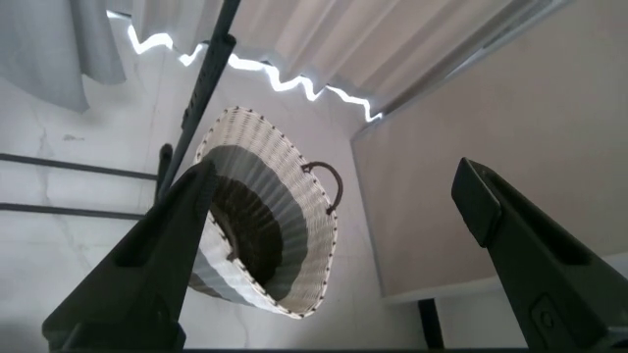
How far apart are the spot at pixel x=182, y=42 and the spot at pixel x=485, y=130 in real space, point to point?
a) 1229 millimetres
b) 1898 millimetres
a
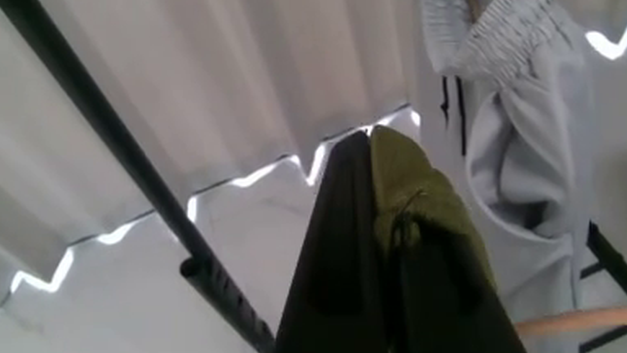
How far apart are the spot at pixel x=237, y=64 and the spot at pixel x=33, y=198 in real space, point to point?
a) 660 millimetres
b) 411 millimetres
a
